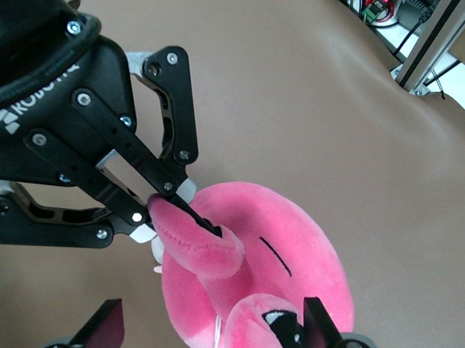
> With respect to the gripper, is the pink toy located on the left or on the right?
Right.
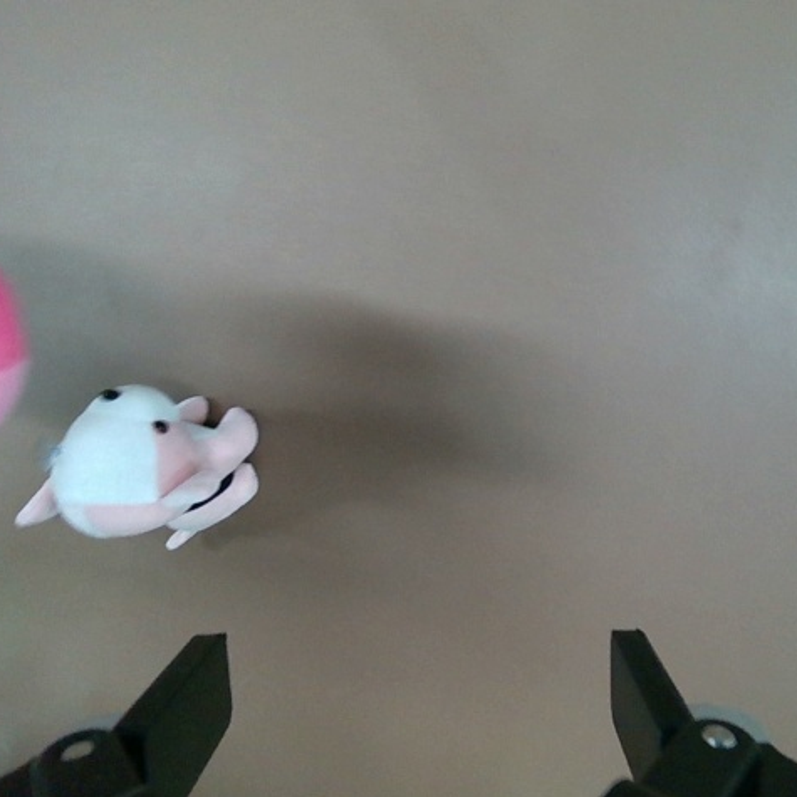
> With respect to the gripper, is the pink toy at (136, 465) located on the left or on the right?
Left.
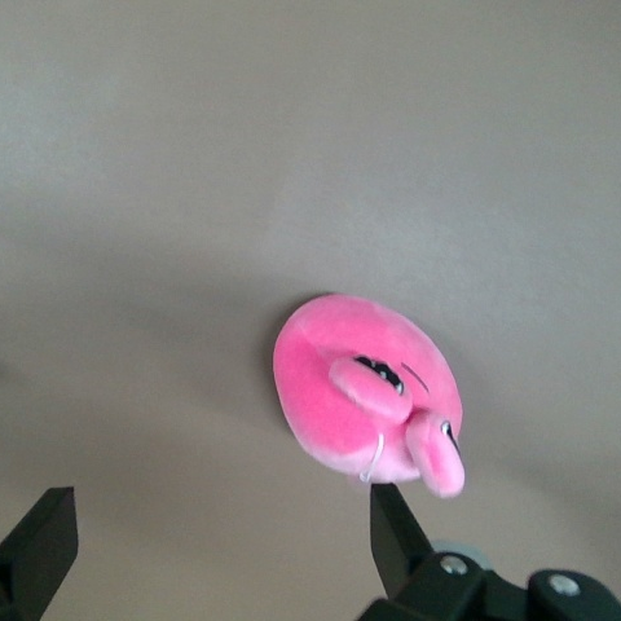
> With respect to the gripper, is the pink toy at (370, 400) located on the left or on the right?
Right.
